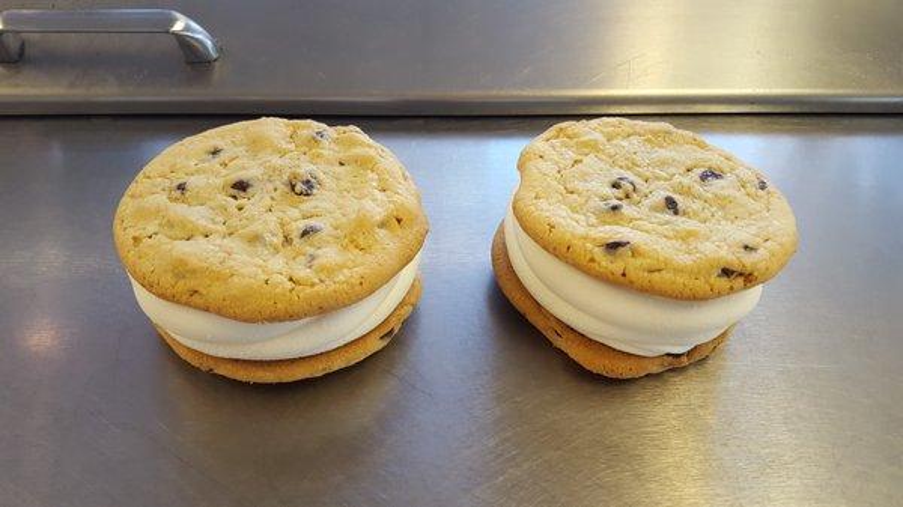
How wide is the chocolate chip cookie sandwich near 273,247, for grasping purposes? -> 9.5cm
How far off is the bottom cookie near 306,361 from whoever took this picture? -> 37.9cm
